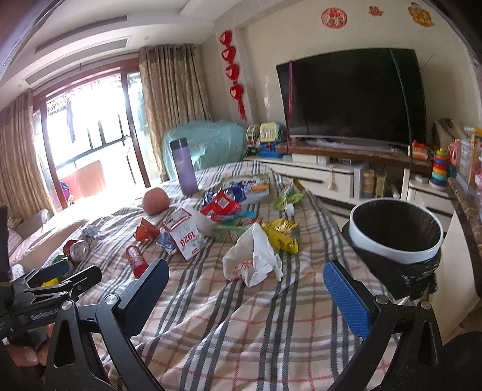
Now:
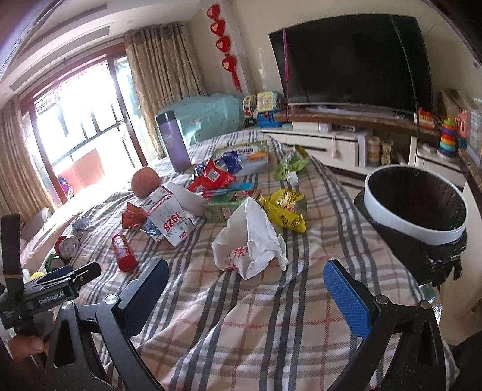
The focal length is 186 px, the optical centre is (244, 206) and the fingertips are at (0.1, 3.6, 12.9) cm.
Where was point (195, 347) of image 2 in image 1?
[207, 337]
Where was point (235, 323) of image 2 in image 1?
[240, 319]
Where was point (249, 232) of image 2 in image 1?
[255, 248]
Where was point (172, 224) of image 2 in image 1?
[187, 240]
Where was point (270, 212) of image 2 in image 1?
[270, 236]
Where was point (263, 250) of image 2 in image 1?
[264, 263]
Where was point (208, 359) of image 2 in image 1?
[217, 346]
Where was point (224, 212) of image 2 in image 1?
[232, 234]
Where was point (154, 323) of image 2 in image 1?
[168, 320]
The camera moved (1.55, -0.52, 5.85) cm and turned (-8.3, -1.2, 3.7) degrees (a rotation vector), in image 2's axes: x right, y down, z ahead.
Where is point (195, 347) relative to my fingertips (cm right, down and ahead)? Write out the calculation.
Match in image 1: (207, 337)
Lens distortion: too large to triangulate
Depth by eye ~ 13.1 cm
Right of the camera ~ -4.5 cm
Down from the camera ~ 13.1 cm
From the fingertips = (right, down, depth) - fingertips = (-4.5, 13.1, 13.1) - (0.1, 3.6, 12.9) = (-4.6, 9.5, 0.2) cm
Between the fingers? no
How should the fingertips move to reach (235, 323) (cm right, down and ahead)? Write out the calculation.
Match in image 1: (240, 319)
Lens distortion: large, but it mostly cancels out here
With the camera's turn undone = (240, 319) rotated by (8.3, 1.2, -3.7) degrees = (250, 285)
Disparity in y = 285 - 323 = -38 px
Pixels from centre = 285 - 206 = 79 px
Depth = (focal length * move down - pixels from centre * move ahead) / disparity = (186 * (-0.52) - 79 * 5.85) / (-38) = (-96.72 - 462.15) / (-38) = -558.87 / (-38) = 14.7 cm
Right of the camera ~ -0.8 cm
Down from the camera ~ 10.9 cm
From the fingertips = (right, down, depth) - fingertips = (-0.8, 10.9, 14.7) - (0.1, 3.6, 12.9) = (-0.9, 7.3, 1.8) cm
Between the fingers? no
